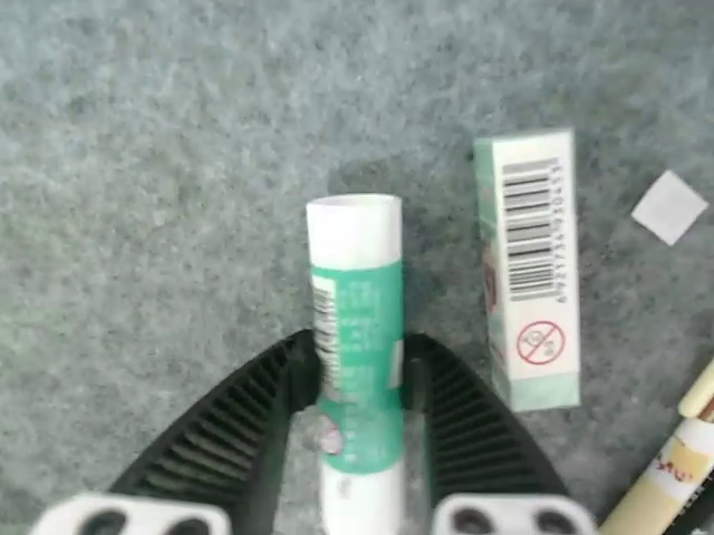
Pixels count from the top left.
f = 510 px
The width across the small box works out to 0.7 inches.
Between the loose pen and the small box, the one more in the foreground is the small box.
